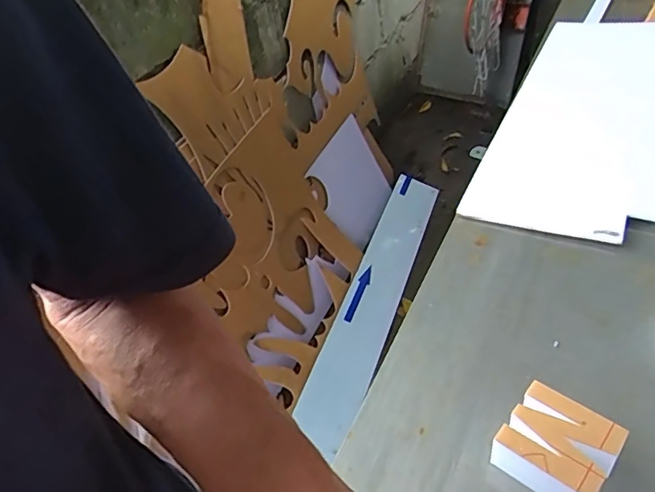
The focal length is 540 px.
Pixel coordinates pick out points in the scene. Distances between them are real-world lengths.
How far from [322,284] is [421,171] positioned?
2.751 feet

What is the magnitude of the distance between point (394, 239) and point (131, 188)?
5.054 feet

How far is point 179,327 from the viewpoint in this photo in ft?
1.029

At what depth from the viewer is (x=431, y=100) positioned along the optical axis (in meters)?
2.395

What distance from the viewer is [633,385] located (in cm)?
49.4

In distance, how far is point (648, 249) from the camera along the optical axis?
62.4 centimetres

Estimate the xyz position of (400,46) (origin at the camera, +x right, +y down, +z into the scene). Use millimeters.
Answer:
(301, -815, 2210)

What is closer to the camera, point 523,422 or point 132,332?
point 132,332

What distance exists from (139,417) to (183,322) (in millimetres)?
61

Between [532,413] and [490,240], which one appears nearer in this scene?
[532,413]

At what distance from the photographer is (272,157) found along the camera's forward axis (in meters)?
1.429

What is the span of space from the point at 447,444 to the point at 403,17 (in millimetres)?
1940

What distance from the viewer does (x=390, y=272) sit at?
65.68 inches

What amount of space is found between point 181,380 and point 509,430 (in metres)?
0.273

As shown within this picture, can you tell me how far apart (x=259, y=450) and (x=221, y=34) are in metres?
1.106

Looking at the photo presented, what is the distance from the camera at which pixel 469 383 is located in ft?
1.719

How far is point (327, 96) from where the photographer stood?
5.495ft

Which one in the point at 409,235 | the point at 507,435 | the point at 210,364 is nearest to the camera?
the point at 210,364

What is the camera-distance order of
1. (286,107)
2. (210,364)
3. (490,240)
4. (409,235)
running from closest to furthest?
(210,364)
(490,240)
(286,107)
(409,235)

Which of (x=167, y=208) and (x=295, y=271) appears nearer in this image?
(x=167, y=208)

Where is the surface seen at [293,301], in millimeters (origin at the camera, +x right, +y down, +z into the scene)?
(-92, 150, 1484)

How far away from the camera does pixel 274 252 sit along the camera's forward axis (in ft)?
4.800

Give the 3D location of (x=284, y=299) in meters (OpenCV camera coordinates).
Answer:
(-0.114, 0.144, 1.471)
